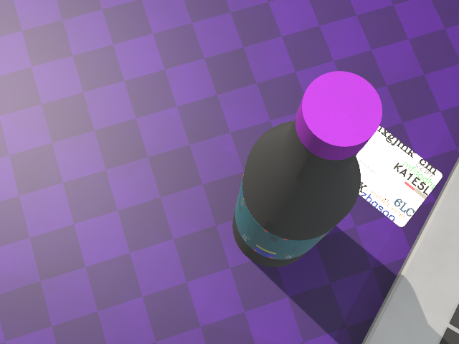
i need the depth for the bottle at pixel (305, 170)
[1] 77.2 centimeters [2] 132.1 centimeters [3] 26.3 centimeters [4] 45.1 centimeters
[3] 26.3 centimeters
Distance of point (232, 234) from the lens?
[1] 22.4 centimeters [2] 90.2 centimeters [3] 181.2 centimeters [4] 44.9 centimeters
[4] 44.9 centimeters
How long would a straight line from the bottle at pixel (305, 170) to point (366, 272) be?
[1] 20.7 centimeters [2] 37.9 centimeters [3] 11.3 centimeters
[1] 20.7 centimeters
